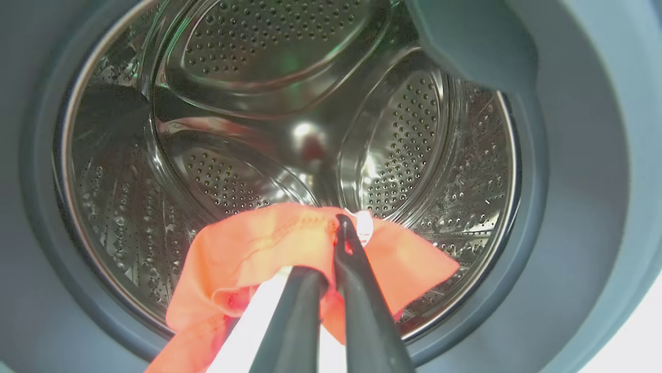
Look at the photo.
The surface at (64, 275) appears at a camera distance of 17.7 centimeters.
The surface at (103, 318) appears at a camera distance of 19.7 centimeters.
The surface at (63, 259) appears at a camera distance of 17.8 centimeters.
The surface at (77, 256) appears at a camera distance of 19.2 centimeters.
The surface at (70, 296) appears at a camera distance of 17.7 centimeters.
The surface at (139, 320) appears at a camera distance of 22.3 centimeters.
